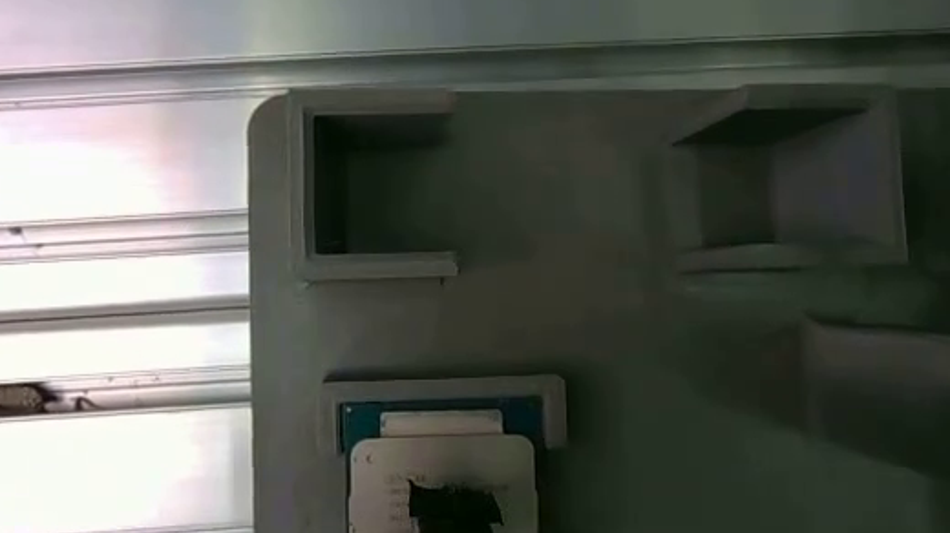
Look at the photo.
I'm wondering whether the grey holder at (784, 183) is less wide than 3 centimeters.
No
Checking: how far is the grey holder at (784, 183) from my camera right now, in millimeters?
It's 181 millimeters away.
